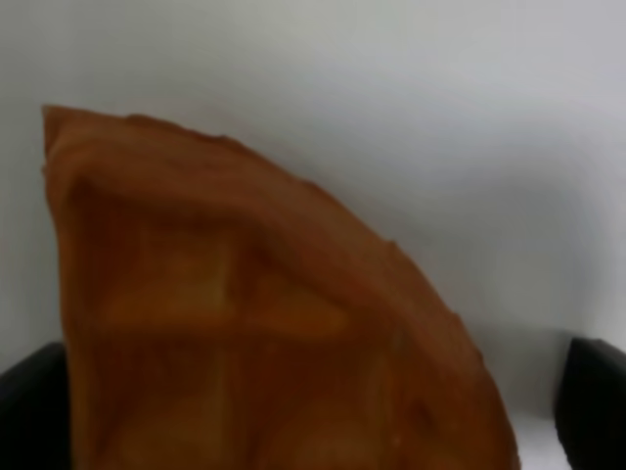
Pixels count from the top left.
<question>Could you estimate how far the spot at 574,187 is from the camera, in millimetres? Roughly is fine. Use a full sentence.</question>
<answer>The photo places the spot at 574,187 at a depth of 117 millimetres.</answer>
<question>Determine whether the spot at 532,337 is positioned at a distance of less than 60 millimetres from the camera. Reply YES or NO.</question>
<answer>NO.</answer>
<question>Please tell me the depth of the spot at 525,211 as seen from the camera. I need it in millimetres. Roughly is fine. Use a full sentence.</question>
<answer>The distance between the lens and the spot at 525,211 is 117 millimetres.</answer>
